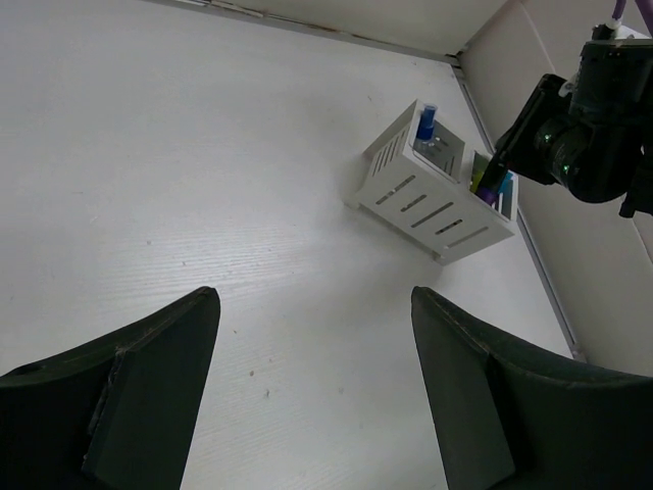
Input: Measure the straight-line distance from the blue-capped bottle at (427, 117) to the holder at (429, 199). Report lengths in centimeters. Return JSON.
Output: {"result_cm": 10.1}
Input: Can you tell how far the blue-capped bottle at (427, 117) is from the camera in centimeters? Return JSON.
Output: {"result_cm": 49.3}
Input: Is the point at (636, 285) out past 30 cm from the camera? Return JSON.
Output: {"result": true}
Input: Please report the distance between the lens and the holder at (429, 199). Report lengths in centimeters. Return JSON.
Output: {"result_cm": 50.0}
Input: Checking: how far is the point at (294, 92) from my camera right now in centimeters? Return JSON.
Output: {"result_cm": 58.5}
